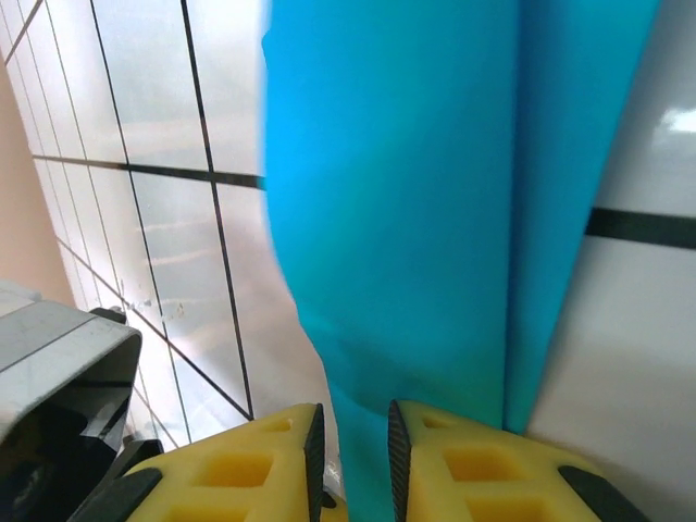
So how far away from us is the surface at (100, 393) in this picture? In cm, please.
Estimated at 9.9 centimeters.
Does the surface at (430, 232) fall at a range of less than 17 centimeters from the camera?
Yes
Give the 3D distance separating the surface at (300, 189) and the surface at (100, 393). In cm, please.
6.6 centimeters or so.
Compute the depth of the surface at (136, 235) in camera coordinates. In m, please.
About 0.241 meters from the camera.
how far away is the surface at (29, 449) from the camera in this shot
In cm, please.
It's roughly 8.0 centimeters from the lens.
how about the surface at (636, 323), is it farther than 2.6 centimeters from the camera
Yes
